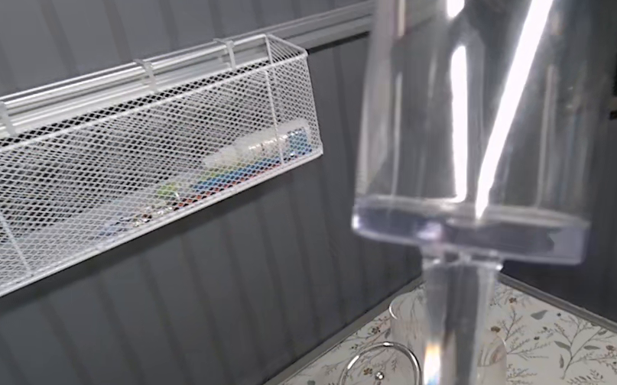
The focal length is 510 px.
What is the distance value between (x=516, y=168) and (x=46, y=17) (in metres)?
0.562

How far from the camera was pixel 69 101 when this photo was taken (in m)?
0.554

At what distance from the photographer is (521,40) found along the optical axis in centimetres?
8.3

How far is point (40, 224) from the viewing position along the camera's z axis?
45.6 centimetres

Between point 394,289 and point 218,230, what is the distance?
0.406 meters

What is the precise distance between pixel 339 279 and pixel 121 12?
0.489 meters

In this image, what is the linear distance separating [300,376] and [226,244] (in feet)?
0.776

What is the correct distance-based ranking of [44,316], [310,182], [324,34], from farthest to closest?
1. [310,182]
2. [324,34]
3. [44,316]

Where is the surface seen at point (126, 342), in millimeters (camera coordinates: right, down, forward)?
(-231, 184, 663)

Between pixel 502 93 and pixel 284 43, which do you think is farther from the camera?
pixel 284 43

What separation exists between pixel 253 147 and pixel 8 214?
23.1 cm

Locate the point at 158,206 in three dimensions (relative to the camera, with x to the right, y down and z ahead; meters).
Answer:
(-0.141, 0.017, 0.512)

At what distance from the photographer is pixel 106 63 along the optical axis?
1.920 feet

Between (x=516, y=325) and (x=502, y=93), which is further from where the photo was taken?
(x=516, y=325)

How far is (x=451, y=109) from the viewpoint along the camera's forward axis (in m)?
0.084

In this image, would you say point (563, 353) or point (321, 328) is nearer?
point (563, 353)

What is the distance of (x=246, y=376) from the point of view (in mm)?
793

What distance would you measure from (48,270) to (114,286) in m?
0.182

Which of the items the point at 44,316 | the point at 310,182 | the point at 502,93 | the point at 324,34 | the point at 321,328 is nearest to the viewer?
the point at 502,93

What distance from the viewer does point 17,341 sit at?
58.6 centimetres

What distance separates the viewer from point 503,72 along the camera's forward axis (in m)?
0.083

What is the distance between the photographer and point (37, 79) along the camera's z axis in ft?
1.805

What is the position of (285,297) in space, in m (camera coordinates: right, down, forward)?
(-0.033, 0.160, 0.804)
